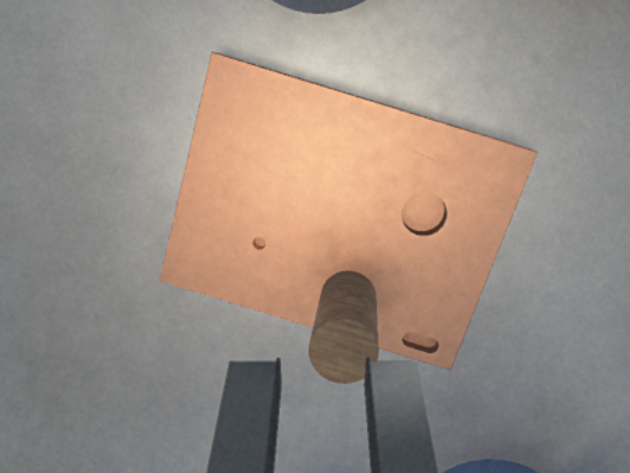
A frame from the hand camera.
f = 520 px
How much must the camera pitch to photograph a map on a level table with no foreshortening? 17°.
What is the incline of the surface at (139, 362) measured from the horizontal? 0°.
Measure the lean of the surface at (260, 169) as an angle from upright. 90°.
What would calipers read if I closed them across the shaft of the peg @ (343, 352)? 1.1 inches.
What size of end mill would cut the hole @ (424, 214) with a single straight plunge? 0.8 inches.
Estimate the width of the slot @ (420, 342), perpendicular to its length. 0.3 inches.
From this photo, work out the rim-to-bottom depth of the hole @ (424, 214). 0.4 inches.
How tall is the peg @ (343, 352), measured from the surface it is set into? 2.1 inches.
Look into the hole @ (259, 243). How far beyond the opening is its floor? 0.2 inches.
